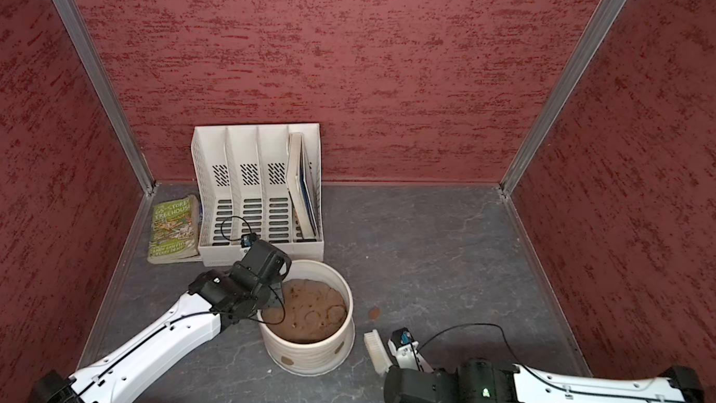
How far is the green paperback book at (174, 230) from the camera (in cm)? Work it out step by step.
Opposite edges: (150, 232), (198, 228)
Actual span ≈ 13.8 cm
Apparent span = √((198 − 150)² + (232 − 228)²) = 48 px
Focal length ≈ 380 px
Distance = focal length × actual span / apparent span = 380 × 13.8 / 48 = 109.2 cm
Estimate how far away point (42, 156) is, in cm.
78.5
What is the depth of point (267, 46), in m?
0.913
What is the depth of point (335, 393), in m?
0.832
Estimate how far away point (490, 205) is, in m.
1.188
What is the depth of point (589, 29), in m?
0.873
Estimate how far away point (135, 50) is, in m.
0.928
